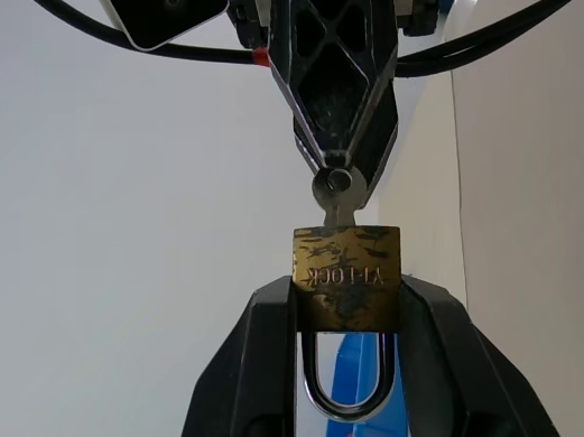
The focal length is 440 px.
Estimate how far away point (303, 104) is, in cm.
9.6
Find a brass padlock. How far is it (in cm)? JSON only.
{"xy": [346, 266], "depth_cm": 9.4}
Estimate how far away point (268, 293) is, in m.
0.087
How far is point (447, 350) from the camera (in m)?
0.067
